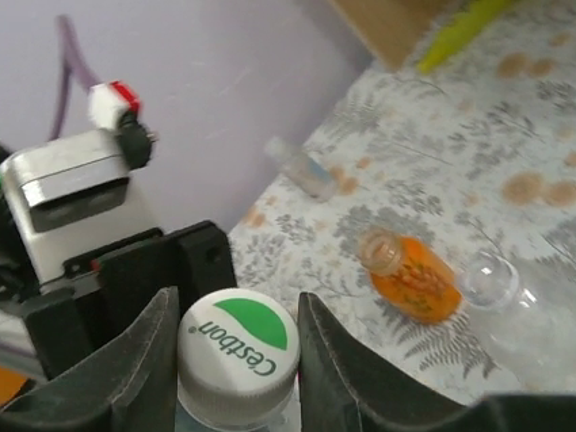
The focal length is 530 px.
Question: distance camera the surface at column 256, row 363
I need it in m. Round it. Tell me briefly.
Answer: Approximately 0.11 metres.

Question: distance camera the surface at column 87, row 351
I need it in m. Round it. Tell me briefly.
Answer: Approximately 0.22 metres.

Question: distance camera the surface at column 237, row 69
I need it in m. Round it. Tell me briefly.
Answer: Approximately 0.81 metres.

Question: distance camera the surface at column 503, row 26
I need it in m. Round it. Tell me briefly.
Answer: Approximately 0.69 metres.

Question: distance camera the surface at column 105, row 46
I need it in m. Round it. Tell me briefly.
Answer: Approximately 0.72 metres.

Question: distance camera the surface at column 534, row 290
I need it in m. Round it. Tell me briefly.
Answer: Approximately 0.30 metres.

